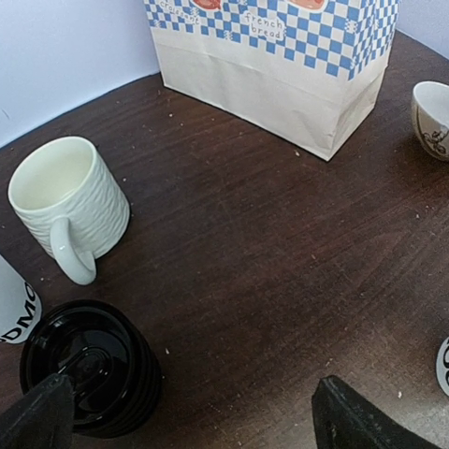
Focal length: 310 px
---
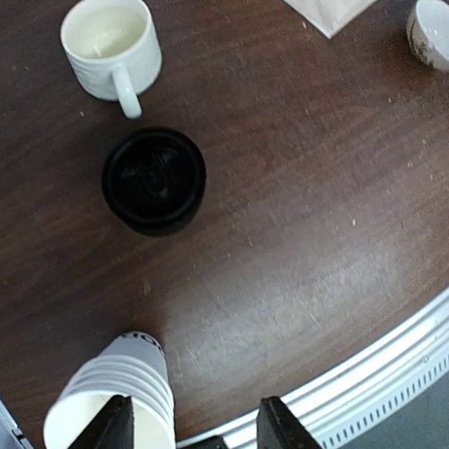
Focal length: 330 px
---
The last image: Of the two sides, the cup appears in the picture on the left.
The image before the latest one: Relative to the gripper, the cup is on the left.
